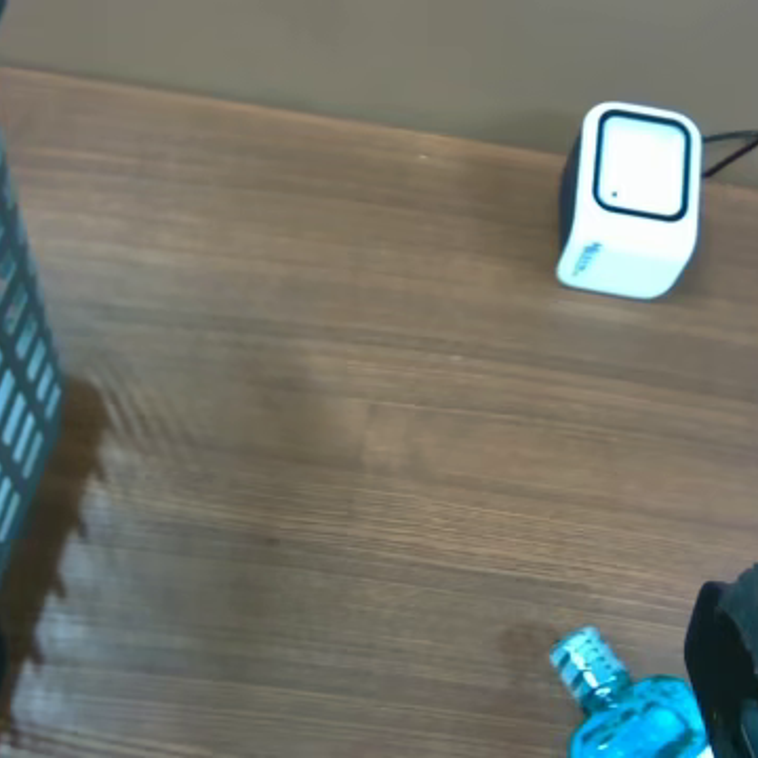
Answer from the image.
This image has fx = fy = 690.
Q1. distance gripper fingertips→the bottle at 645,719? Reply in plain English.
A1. The gap between the jaw tips and the bottle at 645,719 is about 0.325 m.

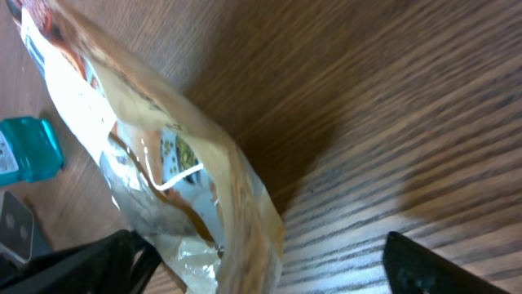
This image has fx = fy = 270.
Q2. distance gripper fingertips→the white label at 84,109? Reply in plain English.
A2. The gap between the jaw tips and the white label at 84,109 is about 0.079 m.

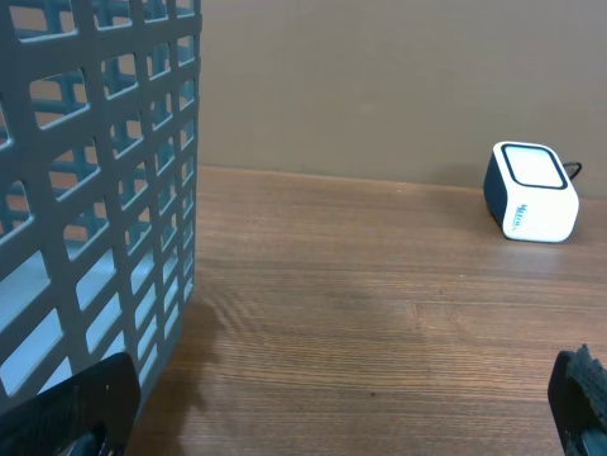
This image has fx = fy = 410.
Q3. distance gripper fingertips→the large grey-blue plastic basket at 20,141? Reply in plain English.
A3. The gap between the jaw tips and the large grey-blue plastic basket at 20,141 is about 0.097 m.

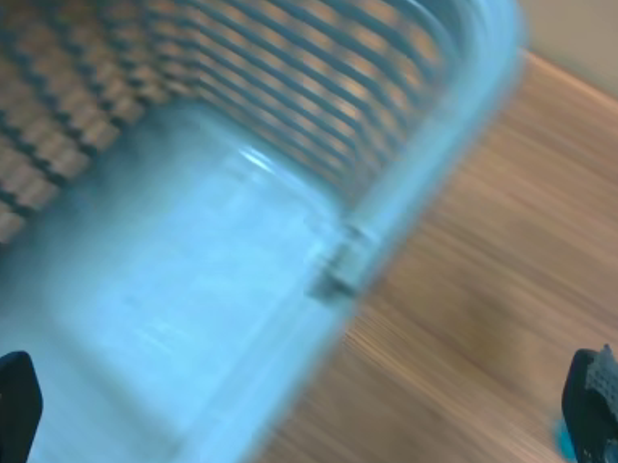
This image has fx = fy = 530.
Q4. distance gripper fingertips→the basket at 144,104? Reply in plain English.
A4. The gap between the jaw tips and the basket at 144,104 is about 0.433 m.

